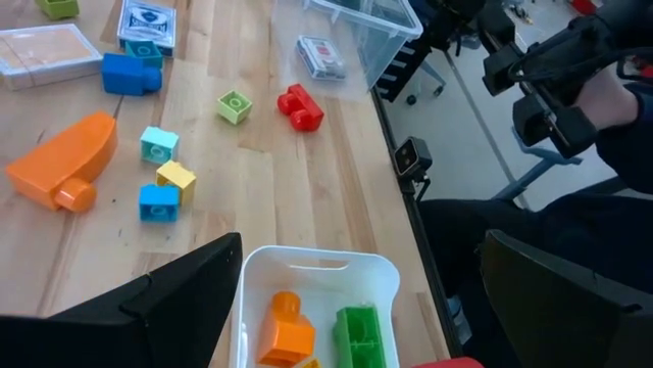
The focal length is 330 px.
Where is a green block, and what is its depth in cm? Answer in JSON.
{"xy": [359, 335], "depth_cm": 29.4}
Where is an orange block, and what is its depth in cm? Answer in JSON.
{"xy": [284, 327], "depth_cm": 24.3}
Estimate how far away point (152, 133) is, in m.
0.332
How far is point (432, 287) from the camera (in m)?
0.399
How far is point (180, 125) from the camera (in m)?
0.389
